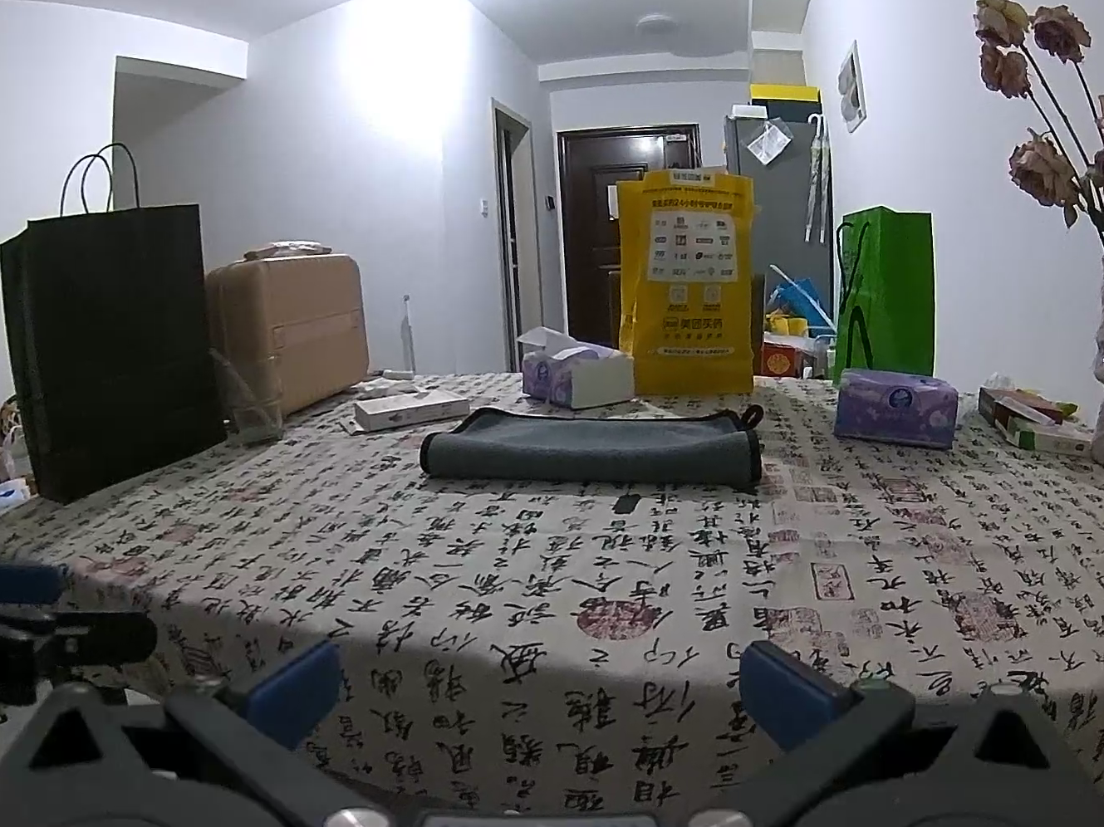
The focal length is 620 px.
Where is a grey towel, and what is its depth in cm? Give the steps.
Position in the image: (717, 449)
Opposite edges: (422, 446), (759, 446)
Size in the image = 759 - 422 = 337 px
True size ~ 28.5 cm
Distance = focal length * true size / size in the image = 620 * 28.5 / 337 = 52.4 cm
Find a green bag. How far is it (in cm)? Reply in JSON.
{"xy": [888, 306], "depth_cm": 66.5}
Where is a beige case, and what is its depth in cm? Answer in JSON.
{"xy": [288, 321], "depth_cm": 78.5}
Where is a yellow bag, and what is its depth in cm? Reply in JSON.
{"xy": [685, 224], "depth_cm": 70.9}
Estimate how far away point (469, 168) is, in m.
3.146
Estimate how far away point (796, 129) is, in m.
2.639
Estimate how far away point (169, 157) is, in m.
3.127
